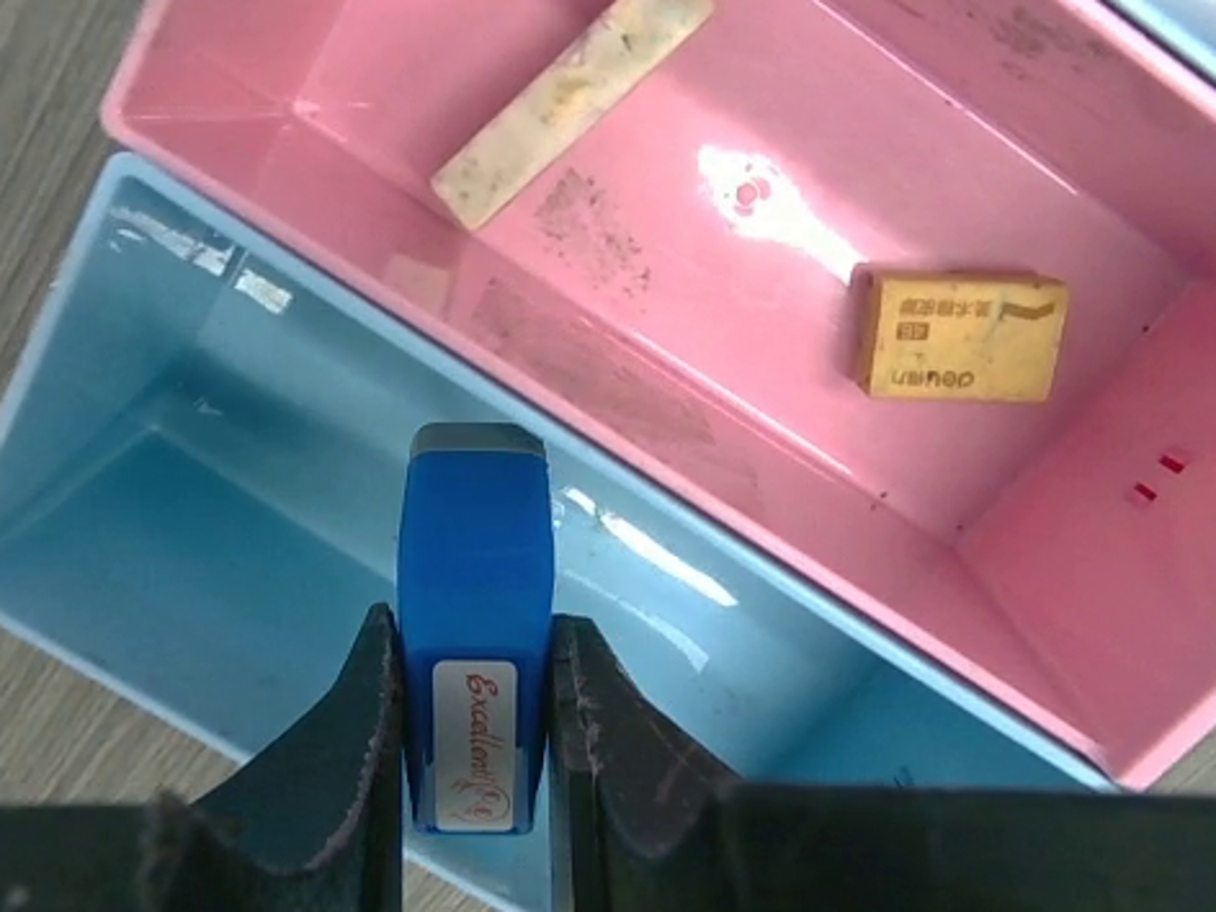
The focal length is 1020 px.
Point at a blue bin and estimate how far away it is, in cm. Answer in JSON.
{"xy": [179, 521], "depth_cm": 19.2}
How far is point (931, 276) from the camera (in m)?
0.183
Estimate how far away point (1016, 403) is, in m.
0.194
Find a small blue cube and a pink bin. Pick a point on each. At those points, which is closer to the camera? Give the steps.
Small blue cube: at (475, 573), depth: about 11.7 cm
Pink bin: at (333, 32), depth: about 18.1 cm
Depths: 11.7 < 18.1
Closer to the camera: small blue cube
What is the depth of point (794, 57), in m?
0.176
